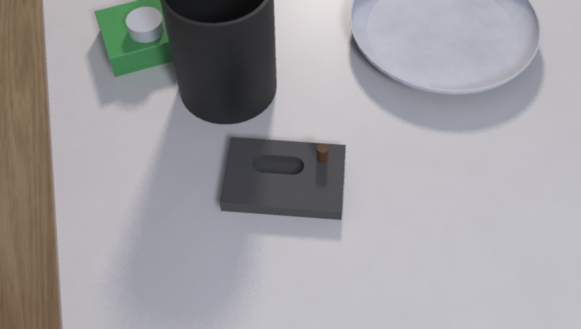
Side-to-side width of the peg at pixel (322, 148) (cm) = 0.9
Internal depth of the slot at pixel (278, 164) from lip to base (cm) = 0.8
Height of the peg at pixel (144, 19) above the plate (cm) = 1.3
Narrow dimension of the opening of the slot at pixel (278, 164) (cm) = 1.7
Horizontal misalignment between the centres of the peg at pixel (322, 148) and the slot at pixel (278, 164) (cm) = 3.4
